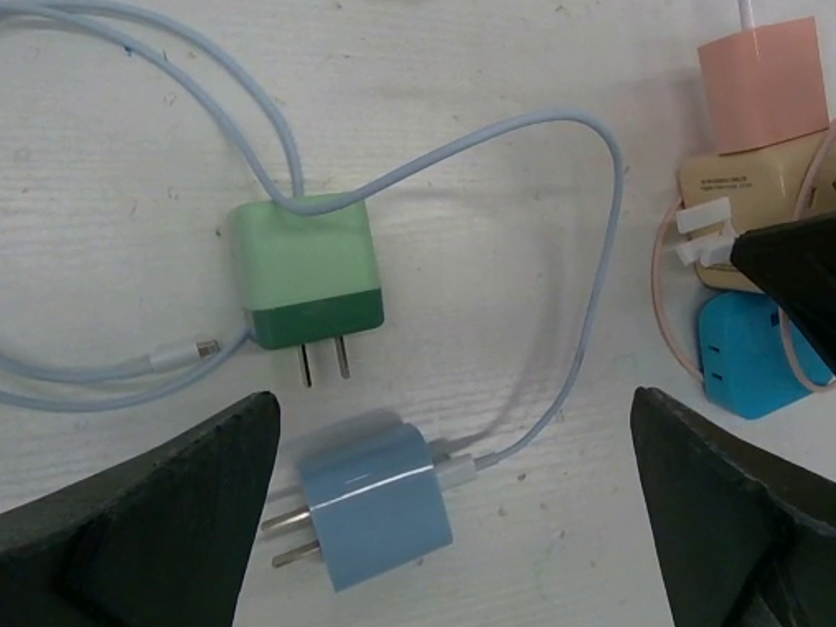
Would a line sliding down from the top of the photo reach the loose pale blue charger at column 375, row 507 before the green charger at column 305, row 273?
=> No
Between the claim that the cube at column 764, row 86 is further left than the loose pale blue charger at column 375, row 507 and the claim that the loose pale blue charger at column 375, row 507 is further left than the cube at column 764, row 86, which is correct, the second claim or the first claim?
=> The second claim
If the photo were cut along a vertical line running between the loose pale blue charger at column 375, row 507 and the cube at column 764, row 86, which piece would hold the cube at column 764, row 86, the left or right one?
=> Right
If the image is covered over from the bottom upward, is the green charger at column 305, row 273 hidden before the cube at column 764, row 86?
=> Yes
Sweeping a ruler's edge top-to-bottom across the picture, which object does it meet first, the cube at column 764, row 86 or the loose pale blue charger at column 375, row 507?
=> The cube
